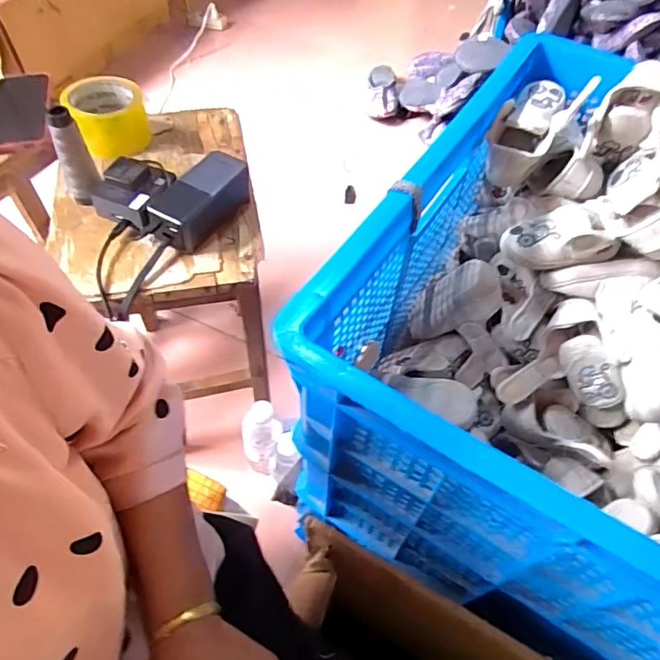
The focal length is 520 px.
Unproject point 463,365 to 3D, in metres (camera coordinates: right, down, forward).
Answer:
(0.196, 0.052, 0.765)

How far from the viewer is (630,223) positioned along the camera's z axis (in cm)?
63.4

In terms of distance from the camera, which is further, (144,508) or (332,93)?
(332,93)

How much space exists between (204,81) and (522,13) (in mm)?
964

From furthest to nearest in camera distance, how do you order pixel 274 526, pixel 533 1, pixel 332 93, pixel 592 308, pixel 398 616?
pixel 332 93
pixel 533 1
pixel 274 526
pixel 592 308
pixel 398 616

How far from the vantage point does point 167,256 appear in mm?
587

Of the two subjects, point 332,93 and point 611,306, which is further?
point 332,93

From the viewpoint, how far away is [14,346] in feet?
0.742

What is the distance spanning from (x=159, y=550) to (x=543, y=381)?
0.528 meters

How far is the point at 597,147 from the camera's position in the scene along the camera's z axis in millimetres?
704

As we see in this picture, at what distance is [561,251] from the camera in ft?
2.171

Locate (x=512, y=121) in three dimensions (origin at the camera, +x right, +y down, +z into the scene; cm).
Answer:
(23.1, -26.4, 66.3)

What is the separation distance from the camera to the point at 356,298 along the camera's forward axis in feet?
1.680

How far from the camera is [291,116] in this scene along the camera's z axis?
1.628 metres

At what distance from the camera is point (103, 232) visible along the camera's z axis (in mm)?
643

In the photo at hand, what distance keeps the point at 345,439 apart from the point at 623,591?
9.89 inches

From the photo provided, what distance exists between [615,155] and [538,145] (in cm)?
12.4

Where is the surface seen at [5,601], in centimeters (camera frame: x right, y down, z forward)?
(-15.3, 12.8, 24.7)

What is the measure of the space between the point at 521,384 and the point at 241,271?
40.3 centimetres

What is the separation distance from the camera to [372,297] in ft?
1.834

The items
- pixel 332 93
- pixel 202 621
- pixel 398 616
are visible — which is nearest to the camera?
pixel 202 621

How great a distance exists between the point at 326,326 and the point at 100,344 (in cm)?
21.7

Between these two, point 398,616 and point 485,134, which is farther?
point 485,134
